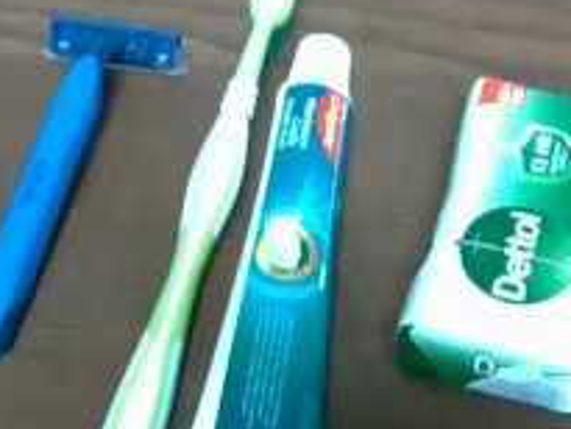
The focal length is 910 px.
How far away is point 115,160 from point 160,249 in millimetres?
36

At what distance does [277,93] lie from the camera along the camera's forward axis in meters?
0.285

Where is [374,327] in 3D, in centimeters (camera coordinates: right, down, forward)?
(2.3, 2.9, 23.1)

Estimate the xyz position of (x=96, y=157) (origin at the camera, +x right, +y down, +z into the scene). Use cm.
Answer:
(-5.3, -1.6, 27.0)

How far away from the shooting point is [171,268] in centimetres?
23.6

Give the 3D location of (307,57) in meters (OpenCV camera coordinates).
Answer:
(0.007, -0.045, 0.265)

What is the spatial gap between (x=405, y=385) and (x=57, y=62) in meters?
0.153

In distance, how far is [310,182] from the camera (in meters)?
0.237

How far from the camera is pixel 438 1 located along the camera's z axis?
311mm

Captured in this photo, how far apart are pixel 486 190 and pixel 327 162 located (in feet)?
0.147

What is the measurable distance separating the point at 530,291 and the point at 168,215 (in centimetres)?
10.5

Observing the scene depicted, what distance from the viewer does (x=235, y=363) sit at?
212 mm

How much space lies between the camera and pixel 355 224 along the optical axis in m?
0.252

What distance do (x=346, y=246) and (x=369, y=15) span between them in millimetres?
96

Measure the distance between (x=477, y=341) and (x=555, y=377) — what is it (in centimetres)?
2.0

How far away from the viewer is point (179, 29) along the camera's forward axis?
304 millimetres

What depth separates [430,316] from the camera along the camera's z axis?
0.657ft

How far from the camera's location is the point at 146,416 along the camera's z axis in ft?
0.683
